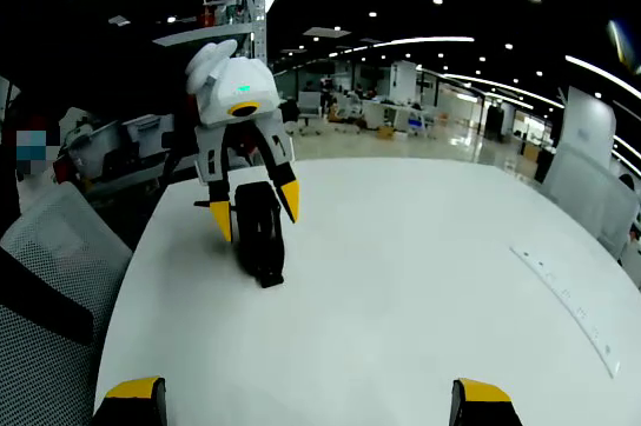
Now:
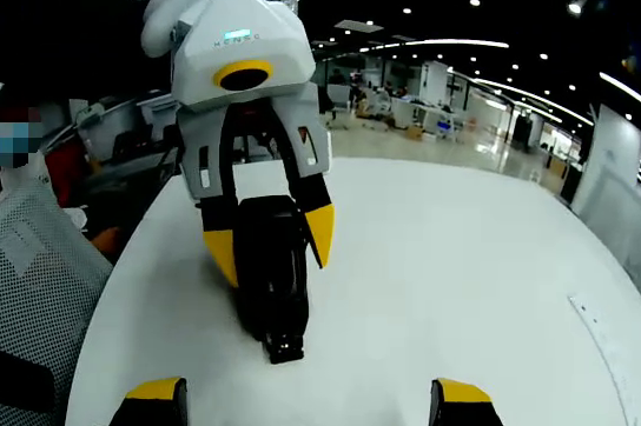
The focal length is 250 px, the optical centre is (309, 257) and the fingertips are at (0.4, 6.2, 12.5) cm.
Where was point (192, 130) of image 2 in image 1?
[204, 139]
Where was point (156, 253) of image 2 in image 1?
[168, 237]
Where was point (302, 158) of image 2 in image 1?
[276, 154]
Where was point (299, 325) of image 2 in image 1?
[279, 260]
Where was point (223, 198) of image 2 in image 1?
[223, 182]
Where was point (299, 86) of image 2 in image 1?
[272, 112]
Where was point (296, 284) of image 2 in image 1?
[274, 231]
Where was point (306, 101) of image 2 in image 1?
[276, 120]
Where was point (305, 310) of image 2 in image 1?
[283, 250]
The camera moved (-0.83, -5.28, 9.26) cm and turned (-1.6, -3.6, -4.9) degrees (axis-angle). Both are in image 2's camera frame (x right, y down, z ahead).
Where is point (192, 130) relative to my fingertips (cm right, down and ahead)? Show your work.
Match in image 1: (204, 139)
Lens distortion: noticeable, but triangulation still works here
Without the rotation = (204, 139) rotated by (1.6, 3.6, 4.9) degrees = (231, 125)
Parallax in x = 231 - 192 = 39 px
Pixels from centre = 231 - 309 = -78 px
Depth = (focal length * move right - pixels from centre * move ahead) / parallax = (250 * (-0.83) - (-78) * 9.26) / 39 = (-207.5 - (-722.28)) / 39 = 514.78 / 39 = 13.2 cm
Right of the camera: about -7.5 cm
Down from the camera: about -8.2 cm
From the fingertips = (right, down, depth) - fingertips = (-7.5, -8.2, 13.2) - (0.4, 6.2, 12.5) = (-7.9, -14.4, 0.7) cm
Would the fingertips close on that exact spot? no
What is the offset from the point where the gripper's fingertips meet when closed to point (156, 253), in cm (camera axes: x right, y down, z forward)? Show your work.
Match in image 1: (168, 237)
Lens distortion: noticeable, but triangulation still works here
Without the rotation = (168, 237) rotated by (1.6, 3.6, 4.9) degrees = (190, 220)
Parallax in x = 190 - 156 = 34 px
Pixels from centre = 190 - 309 = -119 px
Depth = (focal length * move right - pixels from centre * move ahead) / parallax = (250 * (-0.83) - (-119) * 9.26) / 34 = (-207.5 - (-1101.94)) / 34 = 894.44 / 34 = 26.3 cm
Right of the camera: about -18.7 cm
Down from the camera: about -0.5 cm
From the fingertips = (right, down, depth) - fingertips = (-18.7, -0.5, 26.3) - (0.4, 6.2, 12.5) = (-19.1, -6.7, 13.8) cm
Would the fingertips close on that exact spot? no
